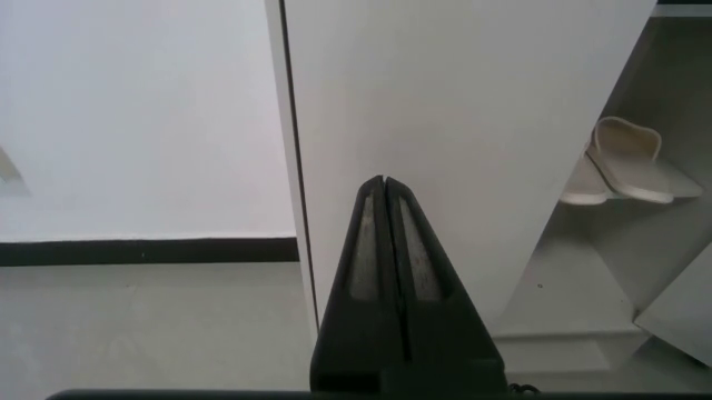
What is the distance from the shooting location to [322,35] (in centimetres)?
23.8

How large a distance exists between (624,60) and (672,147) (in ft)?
1.087

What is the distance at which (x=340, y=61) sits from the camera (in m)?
0.249

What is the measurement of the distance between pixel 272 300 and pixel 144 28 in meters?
0.506

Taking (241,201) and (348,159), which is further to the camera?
(241,201)

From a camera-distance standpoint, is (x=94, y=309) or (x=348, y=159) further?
(x=94, y=309)

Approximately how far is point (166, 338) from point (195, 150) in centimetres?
35.2

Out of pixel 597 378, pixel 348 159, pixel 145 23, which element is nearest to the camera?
pixel 348 159

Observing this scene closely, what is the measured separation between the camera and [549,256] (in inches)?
24.88

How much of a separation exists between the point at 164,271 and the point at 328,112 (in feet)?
2.191

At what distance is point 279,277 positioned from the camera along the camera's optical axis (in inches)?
30.06

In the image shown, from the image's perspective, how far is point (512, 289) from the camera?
430 millimetres

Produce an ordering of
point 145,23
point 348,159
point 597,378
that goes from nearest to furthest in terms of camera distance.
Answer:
1. point 348,159
2. point 145,23
3. point 597,378

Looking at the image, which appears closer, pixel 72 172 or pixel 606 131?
pixel 606 131

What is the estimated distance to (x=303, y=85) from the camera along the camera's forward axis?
0.259m

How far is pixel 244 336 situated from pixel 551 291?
53.9 cm

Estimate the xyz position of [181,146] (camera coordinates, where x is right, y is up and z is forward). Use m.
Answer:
(-0.289, 0.099, 0.611)

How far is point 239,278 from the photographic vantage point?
762 millimetres

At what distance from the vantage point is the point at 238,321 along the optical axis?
0.691 meters

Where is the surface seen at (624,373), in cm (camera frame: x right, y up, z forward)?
(47.2, -29.5, 62.5)

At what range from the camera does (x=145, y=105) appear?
22.15 inches

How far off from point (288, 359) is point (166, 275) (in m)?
0.335

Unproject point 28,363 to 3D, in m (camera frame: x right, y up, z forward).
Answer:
(-0.573, -0.281, 0.637)
